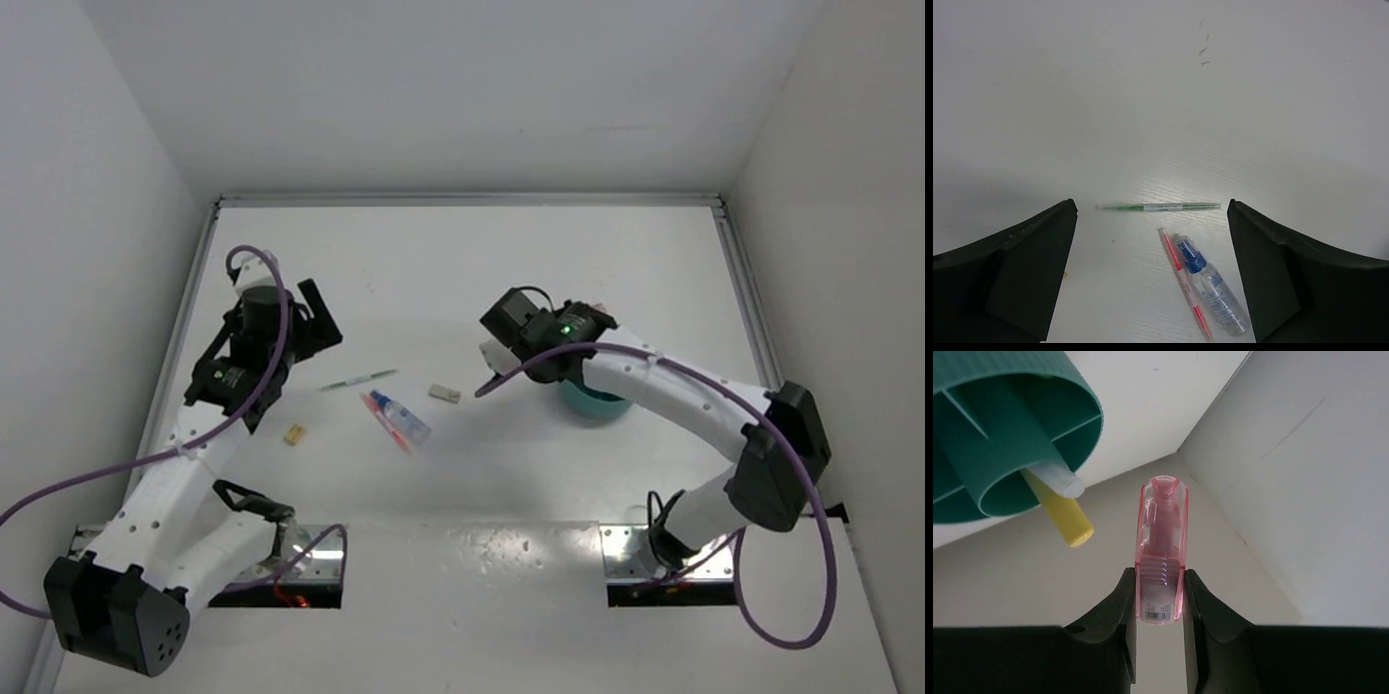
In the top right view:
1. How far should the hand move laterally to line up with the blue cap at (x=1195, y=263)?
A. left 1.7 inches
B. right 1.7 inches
B. right 1.7 inches
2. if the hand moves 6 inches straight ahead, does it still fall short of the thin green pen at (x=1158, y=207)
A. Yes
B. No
B. No
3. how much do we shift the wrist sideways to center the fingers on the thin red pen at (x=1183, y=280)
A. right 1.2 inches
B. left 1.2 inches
A. right 1.2 inches
